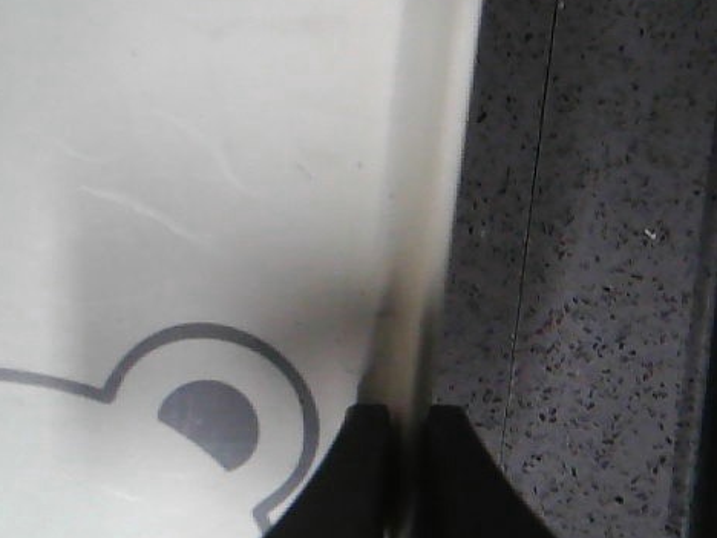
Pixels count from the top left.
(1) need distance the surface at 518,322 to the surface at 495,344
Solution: 1.0 centimeters
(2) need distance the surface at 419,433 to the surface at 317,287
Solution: 3.5 centimeters
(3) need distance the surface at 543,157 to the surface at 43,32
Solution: 16.0 centimeters
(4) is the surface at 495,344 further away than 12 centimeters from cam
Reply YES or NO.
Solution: YES
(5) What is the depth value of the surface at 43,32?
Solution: 13.0 centimeters
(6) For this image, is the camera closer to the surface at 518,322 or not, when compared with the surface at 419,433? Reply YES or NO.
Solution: NO
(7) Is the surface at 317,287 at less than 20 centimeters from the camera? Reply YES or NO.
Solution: YES
